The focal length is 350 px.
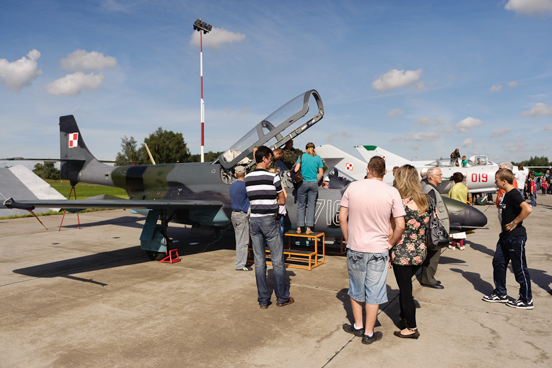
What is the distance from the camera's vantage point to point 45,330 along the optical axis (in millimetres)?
4047

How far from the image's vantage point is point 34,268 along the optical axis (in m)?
6.92

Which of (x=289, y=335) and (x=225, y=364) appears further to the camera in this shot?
(x=289, y=335)

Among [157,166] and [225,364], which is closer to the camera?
[225,364]

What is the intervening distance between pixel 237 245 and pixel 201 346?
3244 mm

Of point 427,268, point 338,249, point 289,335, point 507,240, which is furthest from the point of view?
point 338,249

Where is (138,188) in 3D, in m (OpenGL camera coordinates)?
(-3.95, -0.14, -10.08)

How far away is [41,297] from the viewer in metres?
5.19

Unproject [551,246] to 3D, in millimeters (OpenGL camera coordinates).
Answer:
(6818, -1532, -8680)

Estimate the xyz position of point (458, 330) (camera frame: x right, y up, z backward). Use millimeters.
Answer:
(2056, -1645, -3955)

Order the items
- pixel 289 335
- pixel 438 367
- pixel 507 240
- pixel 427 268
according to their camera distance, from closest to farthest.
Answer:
pixel 438 367
pixel 289 335
pixel 507 240
pixel 427 268

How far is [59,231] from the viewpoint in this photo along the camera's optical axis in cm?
1145

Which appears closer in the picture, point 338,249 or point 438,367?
point 438,367

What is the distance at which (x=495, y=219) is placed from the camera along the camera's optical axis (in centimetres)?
1429

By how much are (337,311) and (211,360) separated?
1883 millimetres

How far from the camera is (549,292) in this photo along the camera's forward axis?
17.3 feet

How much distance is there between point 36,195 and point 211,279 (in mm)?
15996

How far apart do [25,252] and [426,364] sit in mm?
8978

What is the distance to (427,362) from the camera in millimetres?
3236

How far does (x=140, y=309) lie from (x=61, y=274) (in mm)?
2777

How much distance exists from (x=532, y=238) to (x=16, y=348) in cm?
1152

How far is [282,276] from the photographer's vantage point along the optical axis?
4.65 metres

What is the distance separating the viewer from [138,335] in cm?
389
